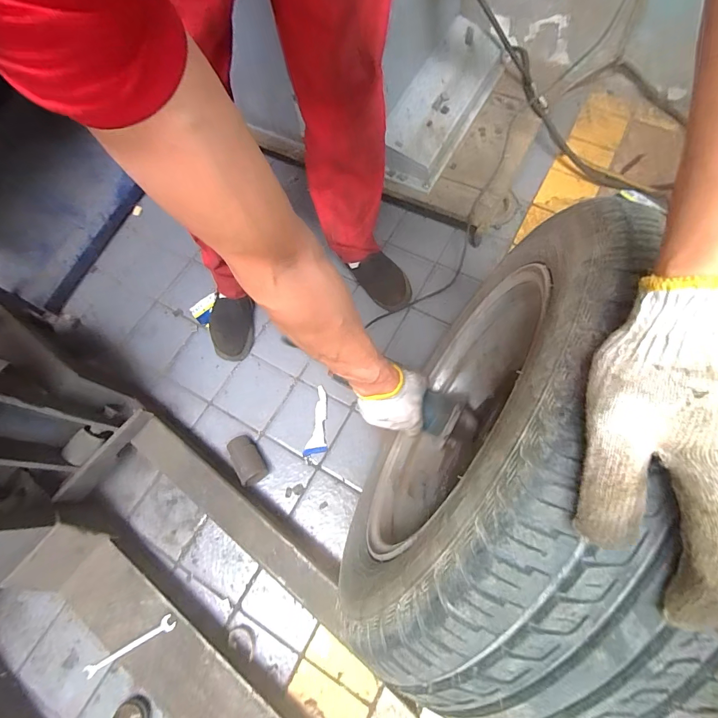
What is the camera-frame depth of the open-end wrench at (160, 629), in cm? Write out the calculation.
Edges: (85, 676), (175, 619)
Real size parallel to the image plane ≈ 18.9 cm
Apparent size = sqrt((175 - 85)^2 + (676 - 619)^2) = 107 px
Focal length ≈ 370 px
Depth = focal length * real size / apparent size = 370 * 18.9 / 107 = 65.4 cm
